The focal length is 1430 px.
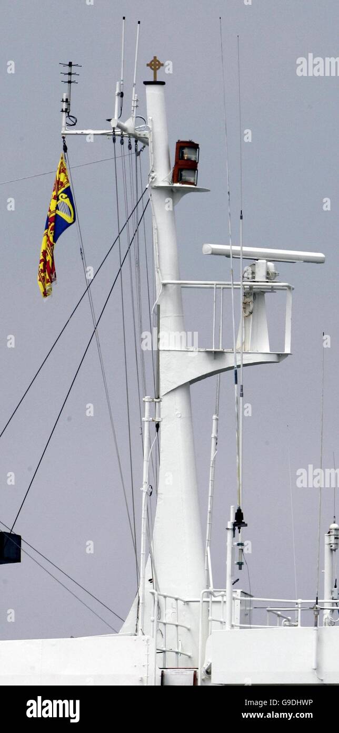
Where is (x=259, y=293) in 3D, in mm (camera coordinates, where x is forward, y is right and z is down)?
(29094, 1833, -1469)

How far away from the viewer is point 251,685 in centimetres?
2383

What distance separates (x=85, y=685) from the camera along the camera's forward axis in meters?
25.2

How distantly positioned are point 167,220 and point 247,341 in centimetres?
310

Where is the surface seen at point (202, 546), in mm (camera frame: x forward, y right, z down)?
(28859, 662, 3620)

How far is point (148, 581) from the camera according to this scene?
28.3 metres

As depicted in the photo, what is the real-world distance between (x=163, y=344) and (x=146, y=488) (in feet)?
12.5

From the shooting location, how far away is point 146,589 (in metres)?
28.2

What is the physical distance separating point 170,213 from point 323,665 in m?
10.4

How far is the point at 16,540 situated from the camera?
28.7m

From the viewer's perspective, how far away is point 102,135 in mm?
29859

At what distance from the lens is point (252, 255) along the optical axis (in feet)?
95.1

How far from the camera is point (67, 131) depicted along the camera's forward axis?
30312 mm

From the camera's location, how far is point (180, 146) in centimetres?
2933

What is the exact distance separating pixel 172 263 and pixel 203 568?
6.27 m

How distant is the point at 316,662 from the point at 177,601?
4.65 m

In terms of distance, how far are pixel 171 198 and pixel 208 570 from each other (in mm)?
7686
